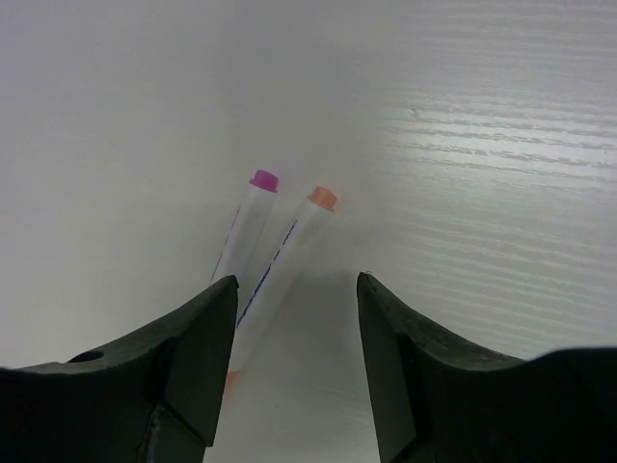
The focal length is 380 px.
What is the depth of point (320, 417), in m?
0.169
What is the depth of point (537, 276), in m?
0.148
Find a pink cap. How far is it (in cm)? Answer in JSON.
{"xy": [264, 180], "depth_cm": 16.2}
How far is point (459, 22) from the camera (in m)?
0.147
